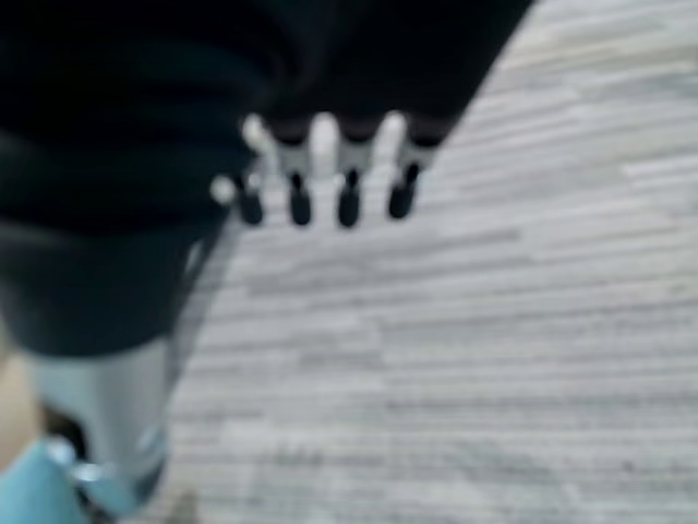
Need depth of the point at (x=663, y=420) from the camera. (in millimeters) Somewhere near 349 mm.
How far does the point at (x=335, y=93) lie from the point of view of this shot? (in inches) Approximately 3.1 in.
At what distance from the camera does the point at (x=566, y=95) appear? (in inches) The point at (x=566, y=95) sits about 31.5 in away.
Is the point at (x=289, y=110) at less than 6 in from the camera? yes
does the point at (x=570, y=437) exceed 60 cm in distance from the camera no
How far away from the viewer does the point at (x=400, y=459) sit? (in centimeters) Somewhere near 40.4 cm.
